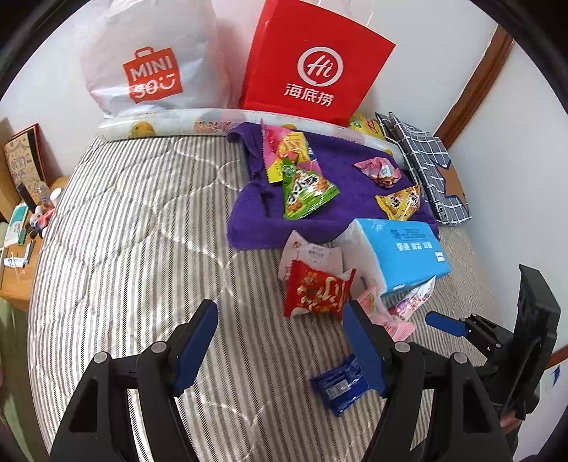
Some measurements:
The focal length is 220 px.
Prompt: What depth does the camera see the dark blue packet at 337,386 at?
1: 16.3 centimetres
2: 10.7 centimetres
3: 24.9 centimetres
Response: 1: 16.3 centimetres

Prompt: Is it the case that the blue tissue pack at 400,249 is closer to the camera than the red paper bag at 312,60?
1: No
2: Yes
Response: 2: Yes

Prompt: What's the spatial distance between the red paper bag at 312,60 and the dark blue packet at 337,386?
1: 46.2 centimetres
2: 12.7 centimetres
3: 19.5 centimetres
4: 30.0 centimetres
Response: 1: 46.2 centimetres

Prompt: Tell me which of the point at 169,179 and the red packet at 315,291 sits nearer to the lens.
1: the red packet at 315,291
2: the point at 169,179
Response: 1: the red packet at 315,291

Prompt: camera to the purple towel at 247,216 distance pls
1: 75.5 centimetres
2: 21.1 centimetres
3: 39.9 centimetres
Response: 2: 21.1 centimetres

Prompt: camera to the green triangular packet at 305,192 longer than camera to the point at 194,160?
1: Yes
2: No
Response: 2: No

Prompt: Order the point at 432,379 and the point at 104,182 by distance to the camera: which is closest?
1: the point at 104,182
2: the point at 432,379
Response: 2: the point at 432,379

